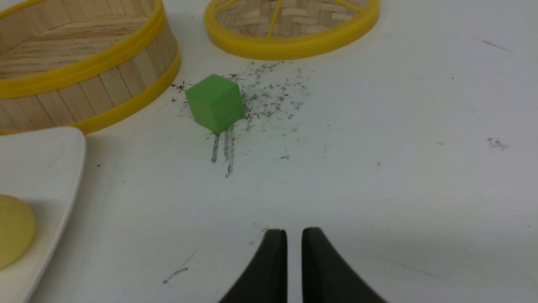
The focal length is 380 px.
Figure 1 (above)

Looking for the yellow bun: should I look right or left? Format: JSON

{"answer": "left"}

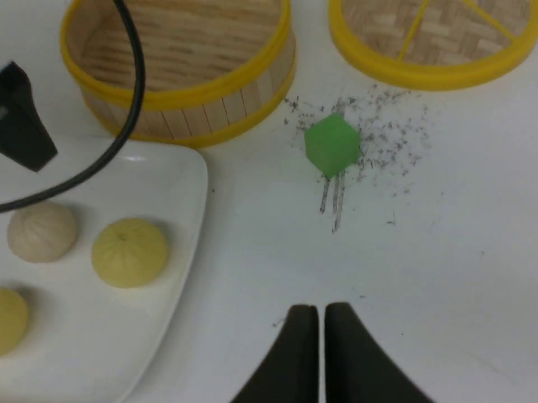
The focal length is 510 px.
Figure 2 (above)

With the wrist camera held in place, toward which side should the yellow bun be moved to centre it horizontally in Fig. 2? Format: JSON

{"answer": "right"}

